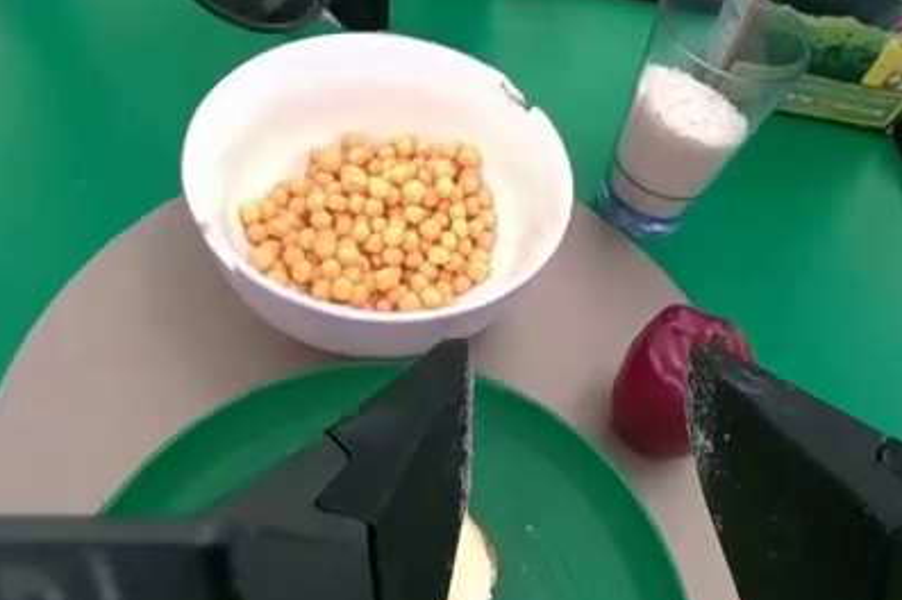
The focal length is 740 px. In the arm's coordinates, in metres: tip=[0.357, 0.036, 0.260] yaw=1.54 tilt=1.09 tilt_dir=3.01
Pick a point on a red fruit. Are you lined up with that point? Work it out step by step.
Red fruit: pixel (648, 398)
Going straight down, the gripper lands: below the picture
Error right in the picture ≈ 0.093 m
Error up in the picture ≈ 0.117 m
Picture right, in the arm's axes = (cos(yaw), sin(yaw)) = (cos(1.54), sin(1.54)) = (0.031, 1.000)
Picture up, in the arm's axes = (-sin(yaw), cos(yaw)) = (-1.000, 0.031)
Move = error right · picture right + error up · picture up = 0.093 · (0.031, 1.000) + 0.117 · (-1.000, 0.031) = (-0.114, 0.097) m
New position = tip + move = (0.357, 0.036) + (-0.114, 0.097) = (0.243, 0.133) m
Distance to move = √((-0.114)² + 0.097²) = 0.150 m
Lined up (within 0.02 m)? 0.150 ≥ 0.02, so no
